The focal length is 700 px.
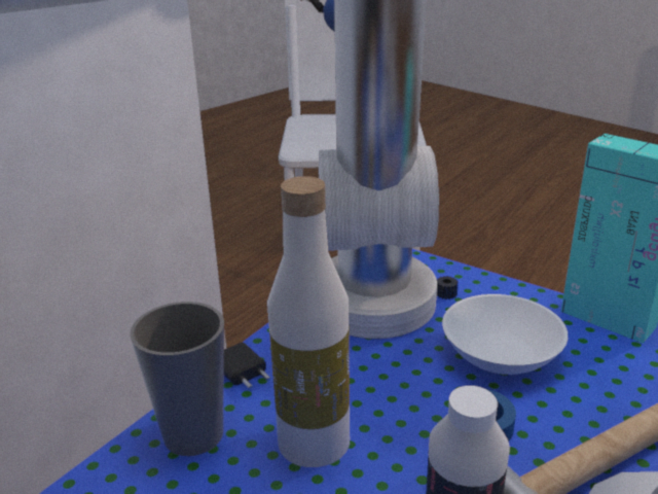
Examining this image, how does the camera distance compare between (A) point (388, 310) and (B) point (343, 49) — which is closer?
(B) point (343, 49)

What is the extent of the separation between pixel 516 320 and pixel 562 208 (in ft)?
7.154

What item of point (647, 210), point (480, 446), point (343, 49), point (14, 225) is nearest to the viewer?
point (480, 446)

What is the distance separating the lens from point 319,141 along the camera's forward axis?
2136 mm

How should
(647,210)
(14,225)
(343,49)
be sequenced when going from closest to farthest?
(343,49) → (647,210) → (14,225)

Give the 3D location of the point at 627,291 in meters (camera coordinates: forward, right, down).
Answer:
(0.678, 0.291, 0.044)

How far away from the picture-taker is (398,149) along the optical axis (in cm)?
63.0

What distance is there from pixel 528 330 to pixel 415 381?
0.134 m

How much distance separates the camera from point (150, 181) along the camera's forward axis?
97.1 cm

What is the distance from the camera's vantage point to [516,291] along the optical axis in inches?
30.59

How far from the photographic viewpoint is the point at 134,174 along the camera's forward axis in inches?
37.14

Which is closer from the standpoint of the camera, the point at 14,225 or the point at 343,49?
the point at 343,49

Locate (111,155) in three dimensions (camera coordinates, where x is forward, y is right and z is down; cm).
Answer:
(90.4, -28.2, -11.8)

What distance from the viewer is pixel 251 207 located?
9.236 ft

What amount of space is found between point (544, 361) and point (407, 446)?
147 millimetres

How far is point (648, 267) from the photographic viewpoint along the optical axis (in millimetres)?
655

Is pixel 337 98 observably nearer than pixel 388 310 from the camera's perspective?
Yes

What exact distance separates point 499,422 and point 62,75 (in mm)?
619

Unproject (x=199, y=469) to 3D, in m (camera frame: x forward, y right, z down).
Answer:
(0.555, -0.103, 0.177)

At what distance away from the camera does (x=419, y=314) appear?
0.705 metres

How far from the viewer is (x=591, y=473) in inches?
20.60

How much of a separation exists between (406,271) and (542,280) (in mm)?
1678

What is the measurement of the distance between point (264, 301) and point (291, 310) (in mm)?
1722
